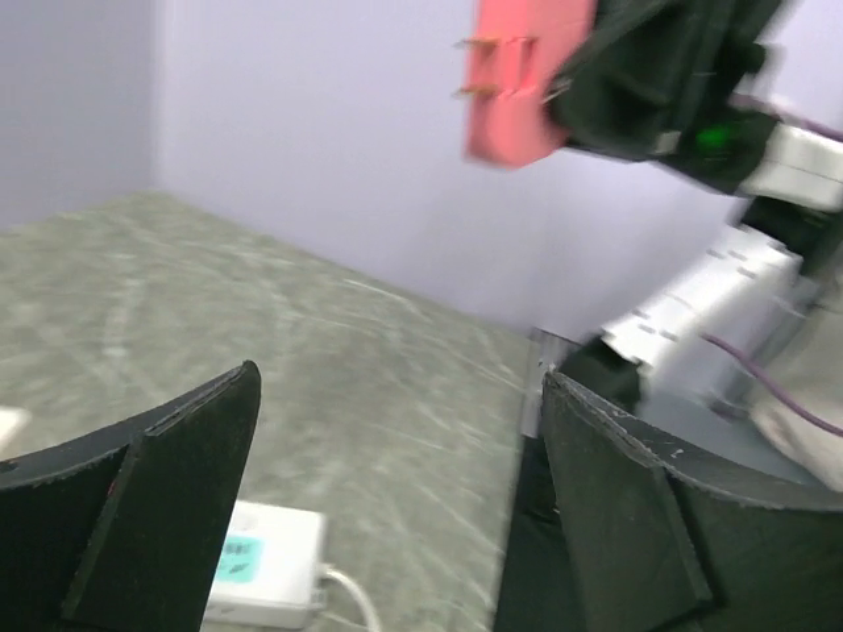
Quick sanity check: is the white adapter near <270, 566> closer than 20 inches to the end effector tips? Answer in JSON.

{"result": true}

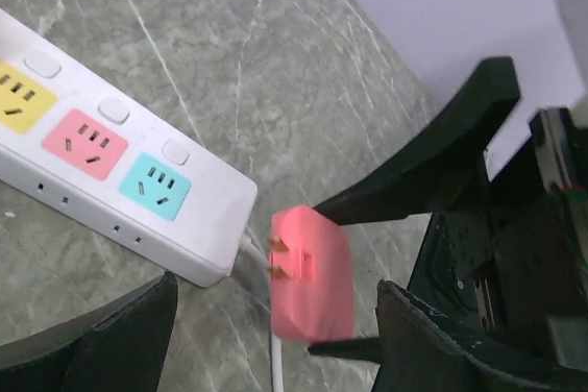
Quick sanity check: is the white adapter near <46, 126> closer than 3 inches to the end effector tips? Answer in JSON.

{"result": false}

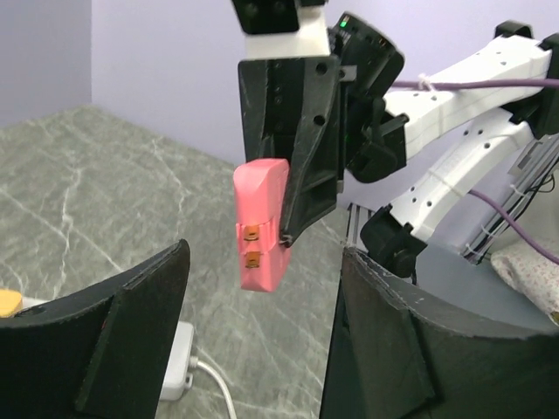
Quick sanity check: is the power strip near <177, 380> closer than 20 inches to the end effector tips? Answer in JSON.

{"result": true}

